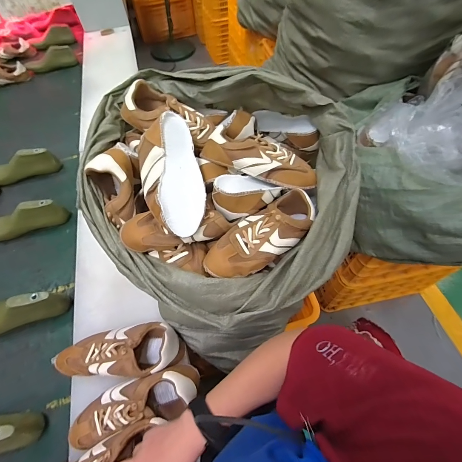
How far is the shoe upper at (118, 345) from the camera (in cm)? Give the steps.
Opposite edges: (55, 368), (183, 341)
Actual span ≈ 26.7 cm
Span in pixels = sqrt((183 - 55)^2 + (368 - 341)^2) = 131 px
Focal length ≈ 270 px
Depth = focal length * actual span / span in pixels = 270 * 26.7 / 131 = 55.0 cm
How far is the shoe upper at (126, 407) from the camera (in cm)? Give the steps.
Opposite edges: (70, 429), (199, 384)
Actual span ≈ 25.0 cm
Span in pixels = sqrt((199 - 70)^2 + (429 - 384)^2) = 137 px
Depth = focal length * actual span / span in pixels = 270 * 25.0 / 137 = 49.3 cm
